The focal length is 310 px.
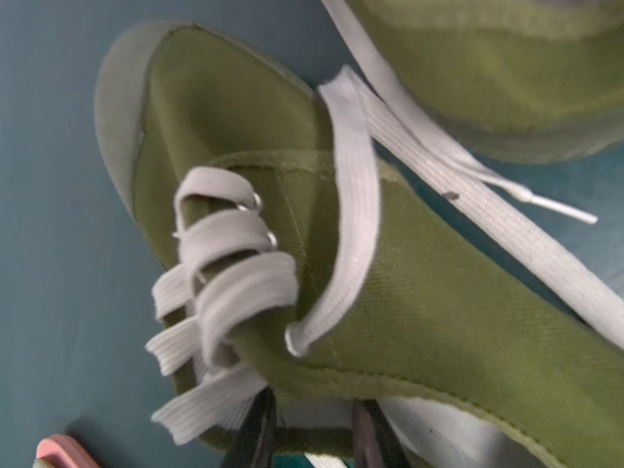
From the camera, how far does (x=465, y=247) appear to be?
0.342ft

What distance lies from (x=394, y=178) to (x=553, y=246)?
5.7cm

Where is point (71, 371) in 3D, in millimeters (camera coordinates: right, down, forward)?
(-195, 105, 249)

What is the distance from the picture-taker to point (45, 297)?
247 mm

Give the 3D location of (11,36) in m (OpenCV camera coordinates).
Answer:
(-0.205, -0.126, 0.208)

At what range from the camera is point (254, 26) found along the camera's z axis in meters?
0.137

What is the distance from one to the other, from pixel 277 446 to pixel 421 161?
0.343 feet

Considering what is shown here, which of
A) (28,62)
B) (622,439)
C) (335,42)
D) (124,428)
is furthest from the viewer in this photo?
(124,428)

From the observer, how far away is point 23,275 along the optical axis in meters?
0.255

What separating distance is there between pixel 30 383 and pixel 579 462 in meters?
0.396

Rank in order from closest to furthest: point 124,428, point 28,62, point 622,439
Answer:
point 622,439, point 28,62, point 124,428

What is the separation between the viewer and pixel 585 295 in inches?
3.99

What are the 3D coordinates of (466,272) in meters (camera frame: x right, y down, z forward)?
(0.051, 0.012, 0.100)

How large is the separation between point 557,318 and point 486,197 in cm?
4.3

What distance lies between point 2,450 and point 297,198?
474mm

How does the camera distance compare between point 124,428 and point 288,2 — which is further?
point 124,428

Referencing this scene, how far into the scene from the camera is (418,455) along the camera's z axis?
123 mm

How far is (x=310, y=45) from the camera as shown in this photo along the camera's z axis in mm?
128

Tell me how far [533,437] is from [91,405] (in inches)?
11.72

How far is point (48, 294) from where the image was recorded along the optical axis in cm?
24.4

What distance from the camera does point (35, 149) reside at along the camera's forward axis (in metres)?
0.218

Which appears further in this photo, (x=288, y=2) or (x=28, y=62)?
(x=28, y=62)

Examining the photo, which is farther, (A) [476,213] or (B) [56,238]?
(B) [56,238]
